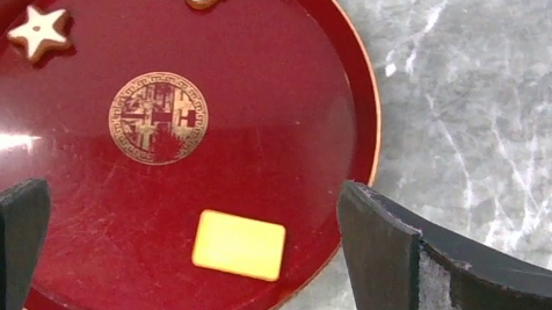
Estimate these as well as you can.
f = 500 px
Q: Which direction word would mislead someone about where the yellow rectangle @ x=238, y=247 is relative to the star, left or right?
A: left
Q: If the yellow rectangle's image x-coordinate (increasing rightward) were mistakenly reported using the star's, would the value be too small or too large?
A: too small
